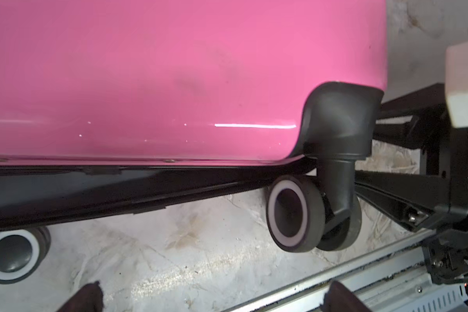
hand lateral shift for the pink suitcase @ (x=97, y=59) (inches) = left 2.3
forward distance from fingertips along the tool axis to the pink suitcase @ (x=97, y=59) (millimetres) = 73
